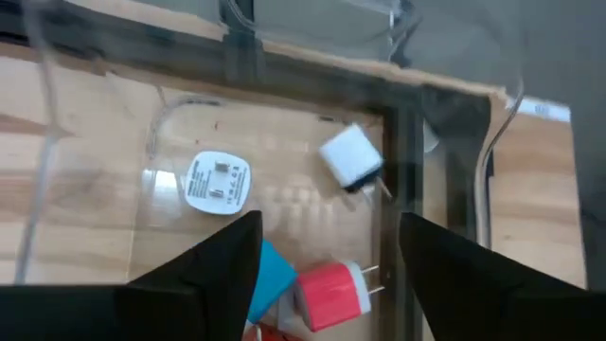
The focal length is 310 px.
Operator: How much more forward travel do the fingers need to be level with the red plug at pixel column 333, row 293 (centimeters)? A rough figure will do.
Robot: approximately 3 cm
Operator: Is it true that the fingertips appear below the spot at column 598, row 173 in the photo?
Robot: yes
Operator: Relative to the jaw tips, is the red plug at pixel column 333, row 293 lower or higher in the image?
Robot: lower
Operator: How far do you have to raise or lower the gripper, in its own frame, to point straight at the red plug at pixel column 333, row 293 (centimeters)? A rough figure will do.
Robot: down 6 cm
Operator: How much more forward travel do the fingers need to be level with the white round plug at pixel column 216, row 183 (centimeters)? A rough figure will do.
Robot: approximately 4 cm
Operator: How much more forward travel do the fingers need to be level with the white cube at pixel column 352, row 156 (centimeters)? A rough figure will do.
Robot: approximately 10 cm
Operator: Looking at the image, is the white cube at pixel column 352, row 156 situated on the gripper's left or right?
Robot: right
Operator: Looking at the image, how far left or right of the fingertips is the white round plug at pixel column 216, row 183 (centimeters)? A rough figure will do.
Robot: left 5 cm
